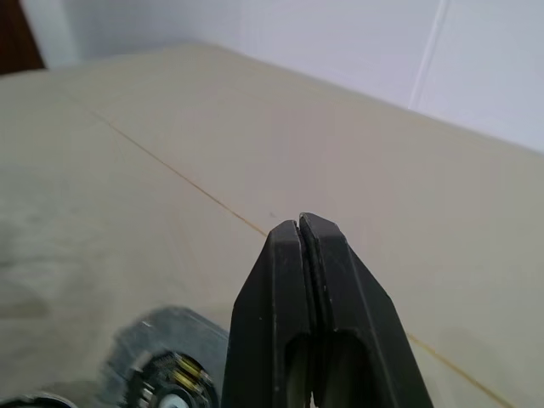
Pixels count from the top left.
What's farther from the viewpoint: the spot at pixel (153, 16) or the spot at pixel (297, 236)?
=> The spot at pixel (153, 16) is the more distant one.
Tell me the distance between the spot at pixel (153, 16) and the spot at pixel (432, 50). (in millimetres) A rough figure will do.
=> My estimate is 731 millimeters.
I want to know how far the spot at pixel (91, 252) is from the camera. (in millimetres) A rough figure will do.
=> Maybe 295 millimeters.
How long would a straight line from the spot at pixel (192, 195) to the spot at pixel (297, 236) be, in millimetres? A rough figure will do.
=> The distance is about 295 millimeters.
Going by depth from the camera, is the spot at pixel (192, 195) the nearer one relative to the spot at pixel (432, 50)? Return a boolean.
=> True
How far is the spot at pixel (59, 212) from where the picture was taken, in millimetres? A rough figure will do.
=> About 338 millimeters.
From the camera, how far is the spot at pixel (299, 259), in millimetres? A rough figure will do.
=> The camera is 71 millimeters from the spot at pixel (299, 259).
